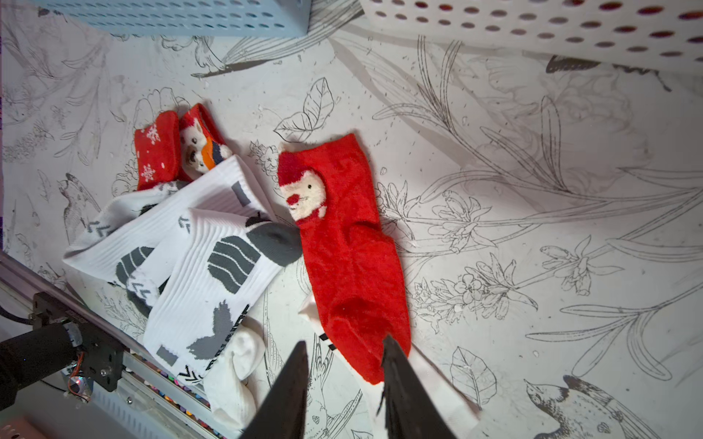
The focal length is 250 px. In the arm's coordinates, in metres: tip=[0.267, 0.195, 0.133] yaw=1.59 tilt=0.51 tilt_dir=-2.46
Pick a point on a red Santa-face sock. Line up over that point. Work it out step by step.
Red Santa-face sock: at (352, 264)
Going straight down, the gripper lands at: (392, 271)
Error right in the picture ≈ -0.034 m
Error up in the picture ≈ 0.004 m
Picture right, in the arm's axes = (cos(yaw), sin(yaw)) = (cos(1.59), sin(1.59)) = (-0.019, 1.000)
Picture up, in the arm's axes = (-sin(yaw), cos(yaw)) = (-1.000, -0.019)
Move = error right × picture right + error up × picture up = -0.034 × (-0.019, 1.000) + 0.004 × (-1.000, -0.019) = (-0.003, -0.034) m
Goal = tip + move = (0.267, 0.195) + (-0.003, -0.034) = (0.264, 0.161) m
Length of the move = √((-0.003)² + (-0.034)²) = 0.034 m
Lined up to begin with (within 0.02 m)? 0.034 ≥ 0.02, so no
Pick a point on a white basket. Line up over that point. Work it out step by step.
White basket: at (538, 28)
Going straight down, the gripper lands at: (392, 271)
Error right in the picture ≈ 0.084 m
Error up in the picture ≈ 0.147 m
Picture right, in the arm's axes = (cos(yaw), sin(yaw)) = (cos(1.59), sin(1.59)) = (-0.019, 1.000)
Picture up, in the arm's axes = (-sin(yaw), cos(yaw)) = (-1.000, -0.019)
Move = error right × picture right + error up × picture up = 0.084 × (-0.019, 1.000) + 0.147 × (-1.000, -0.019) = (-0.149, 0.081) m
Goal = tip + move = (0.267, 0.195) + (-0.149, 0.081) = (0.118, 0.276) m
Length of the move = √((-0.149)² + 0.081²) = 0.170 m
Lined up to begin with (within 0.02 m)? 0.170 ≥ 0.02, so no
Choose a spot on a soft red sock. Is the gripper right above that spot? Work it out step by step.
Soft red sock: at (157, 147)
Going straight down, the gripper lands at: (392, 271)
Error right in the picture ≈ -0.240 m
Error up in the picture ≈ 0.103 m
Picture right, in the arm's axes = (cos(yaw), sin(yaw)) = (cos(1.59), sin(1.59)) = (-0.019, 1.000)
Picture up, in the arm's axes = (-sin(yaw), cos(yaw)) = (-1.000, -0.019)
Move = error right × picture right + error up × picture up = -0.240 × (-0.019, 1.000) + 0.103 × (-1.000, -0.019) = (-0.098, -0.242) m
Goal = tip + move = (0.267, 0.195) + (-0.098, -0.242) = (0.169, -0.047) m
Length of the move = √((-0.098)² + (-0.242)²) = 0.261 m
Lined up (within 0.02 m)? 0.261 ≥ 0.02, so no
